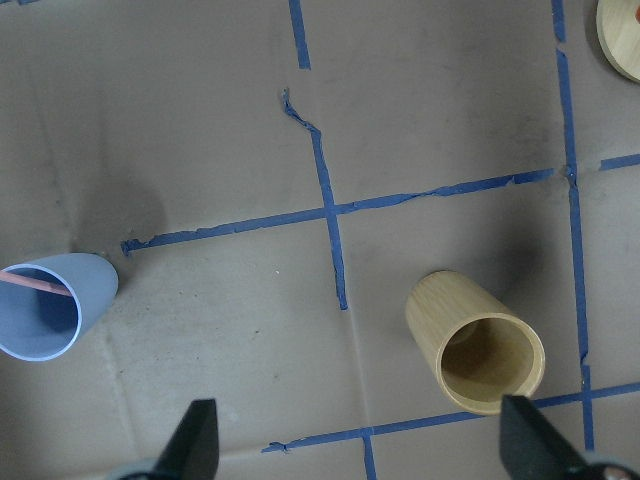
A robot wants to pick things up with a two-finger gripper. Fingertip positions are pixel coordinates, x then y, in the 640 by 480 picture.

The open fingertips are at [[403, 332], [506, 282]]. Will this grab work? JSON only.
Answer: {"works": false, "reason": "slips"}

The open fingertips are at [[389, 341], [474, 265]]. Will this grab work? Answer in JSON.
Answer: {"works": false, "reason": "slips"}

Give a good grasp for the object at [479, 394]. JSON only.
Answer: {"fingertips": [[431, 381], [522, 313]]}

